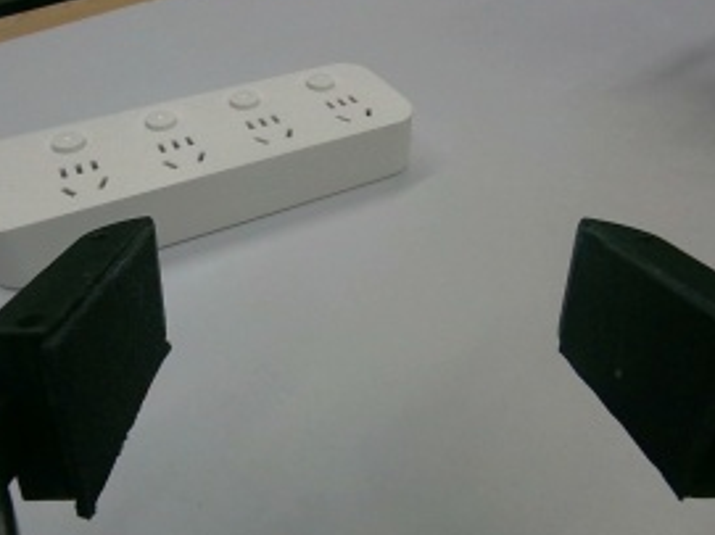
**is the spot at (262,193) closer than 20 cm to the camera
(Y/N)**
N

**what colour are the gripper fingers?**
Black

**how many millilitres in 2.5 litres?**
2.5 litres is 2500 millilitres.

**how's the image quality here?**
A bit soft and low-res, with dim, flat lighting

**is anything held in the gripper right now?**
No, it's open and empty

